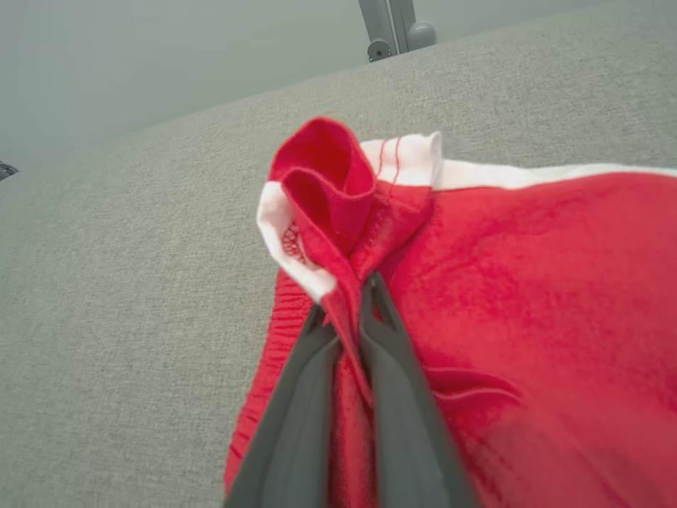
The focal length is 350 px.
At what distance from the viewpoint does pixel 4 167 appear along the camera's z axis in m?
0.838

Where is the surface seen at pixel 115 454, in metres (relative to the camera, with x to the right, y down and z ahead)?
(-0.112, 0.101, 0.170)

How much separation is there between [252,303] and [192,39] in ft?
1.804

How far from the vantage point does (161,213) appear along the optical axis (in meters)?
0.252

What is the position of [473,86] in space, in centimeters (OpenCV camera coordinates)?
(8.8, -10.9, 22.3)

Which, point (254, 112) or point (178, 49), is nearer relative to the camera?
point (254, 112)

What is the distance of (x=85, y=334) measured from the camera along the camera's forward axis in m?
0.216

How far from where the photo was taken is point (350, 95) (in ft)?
0.859

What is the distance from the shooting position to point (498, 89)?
0.213 metres

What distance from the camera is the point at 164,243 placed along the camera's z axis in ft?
0.765

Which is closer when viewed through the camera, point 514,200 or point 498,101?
point 514,200

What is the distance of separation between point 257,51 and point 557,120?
0.512m

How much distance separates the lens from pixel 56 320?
23.3 centimetres

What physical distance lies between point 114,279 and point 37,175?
279 mm

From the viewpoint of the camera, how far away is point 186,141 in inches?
12.03

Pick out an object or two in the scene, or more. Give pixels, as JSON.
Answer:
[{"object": "garment", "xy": [558, 281]}]

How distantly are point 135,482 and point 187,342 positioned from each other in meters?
0.068
